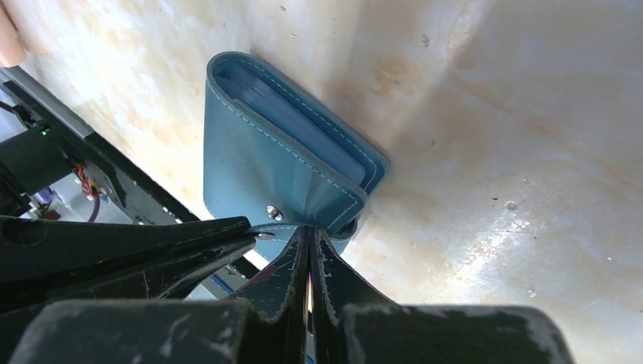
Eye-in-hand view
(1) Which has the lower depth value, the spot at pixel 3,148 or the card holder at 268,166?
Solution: The card holder at 268,166
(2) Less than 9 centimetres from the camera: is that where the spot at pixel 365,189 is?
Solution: No
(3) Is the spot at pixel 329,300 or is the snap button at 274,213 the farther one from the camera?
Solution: The snap button at 274,213
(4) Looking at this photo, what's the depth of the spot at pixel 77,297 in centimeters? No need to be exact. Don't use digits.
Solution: Nine centimetres
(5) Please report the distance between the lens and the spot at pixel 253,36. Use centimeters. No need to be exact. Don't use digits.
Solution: Thirteen centimetres
